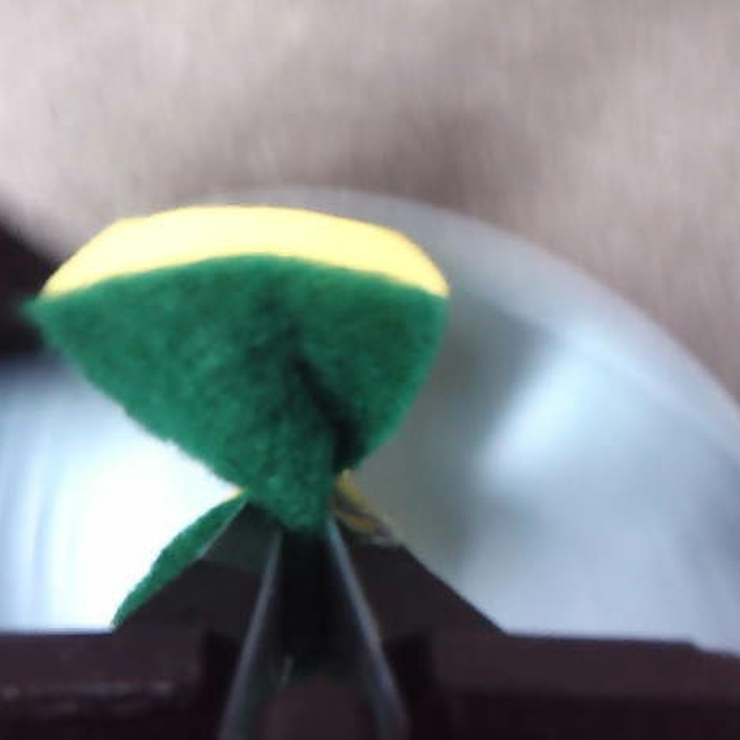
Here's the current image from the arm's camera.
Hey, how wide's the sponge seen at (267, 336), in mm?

About 62 mm.

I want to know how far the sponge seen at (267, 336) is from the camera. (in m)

Depth: 0.109 m.

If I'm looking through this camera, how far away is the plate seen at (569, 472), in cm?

23.9 cm, roughly.

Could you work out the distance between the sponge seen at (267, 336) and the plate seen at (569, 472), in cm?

I'd say 16.6 cm.

